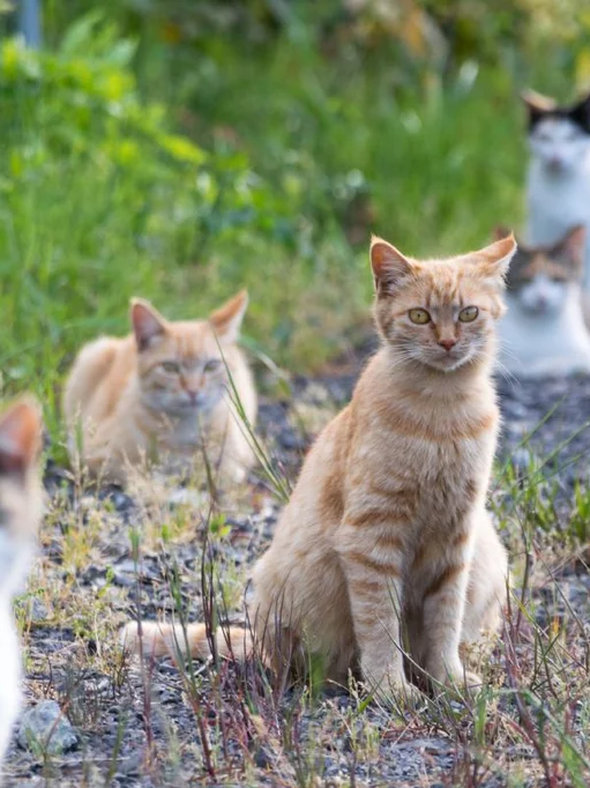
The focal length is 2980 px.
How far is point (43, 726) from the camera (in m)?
5.648
